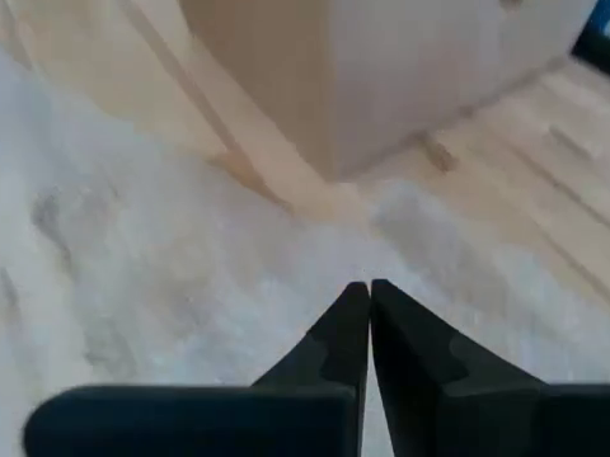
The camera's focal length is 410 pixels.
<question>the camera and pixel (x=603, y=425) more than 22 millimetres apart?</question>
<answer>Yes</answer>
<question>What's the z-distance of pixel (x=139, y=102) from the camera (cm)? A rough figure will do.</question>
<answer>About 34 centimetres from the camera.</answer>
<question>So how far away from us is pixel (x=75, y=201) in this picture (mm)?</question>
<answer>Roughly 281 millimetres.</answer>
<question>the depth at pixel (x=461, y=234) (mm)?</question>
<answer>251 millimetres, roughly.</answer>
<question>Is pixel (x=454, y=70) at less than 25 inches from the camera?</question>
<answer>Yes</answer>
